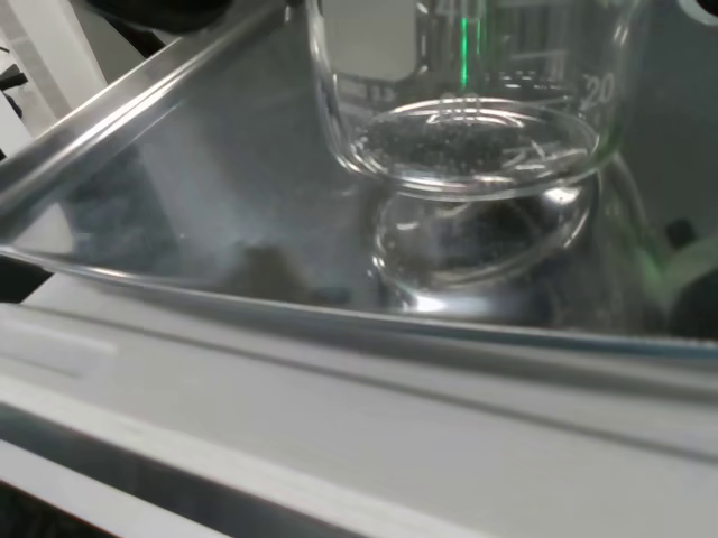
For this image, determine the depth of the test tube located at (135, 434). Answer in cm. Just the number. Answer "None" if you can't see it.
None
Not the pixel distance, the real one: how far is pixel (83, 484) from pixel (682, 377)? Answer in cm. Just the number.
9.4
distance from pixel (403, 427) to pixel (70, 233)? Answer in cm. Just the number.
9.7
Locate a steel pan with one point. Answer "None" if you can't see it.
(192, 212)
